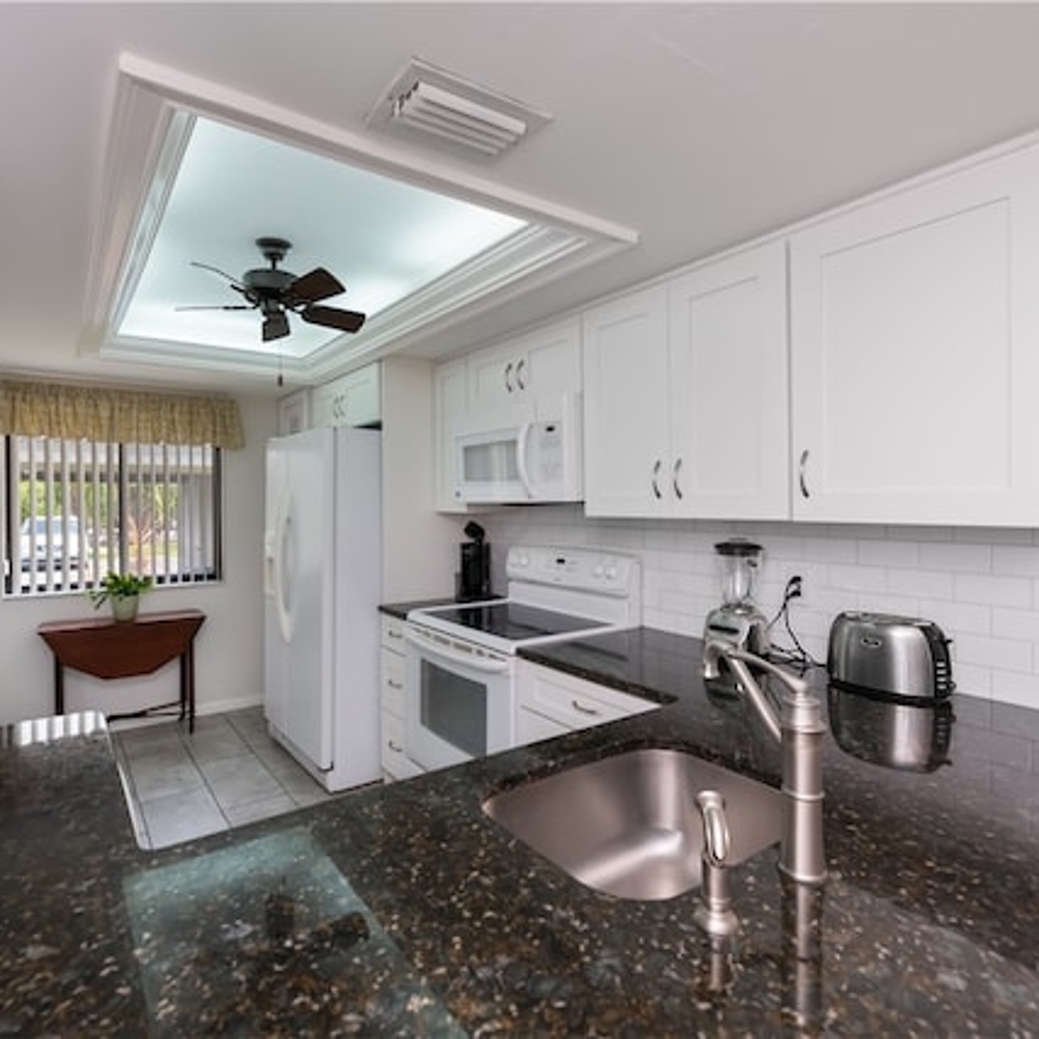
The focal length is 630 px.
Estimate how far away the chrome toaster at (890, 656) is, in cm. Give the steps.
Edges: (827, 648), (952, 666)
Physical size ≈ 33.8 cm
Apparent size = sqrt((952 - 827)^2 + (666 - 648)^2) = 126 px
Depth = focal length * physical size / apparent size = 630 * 33.8 / 126 = 169.0 cm
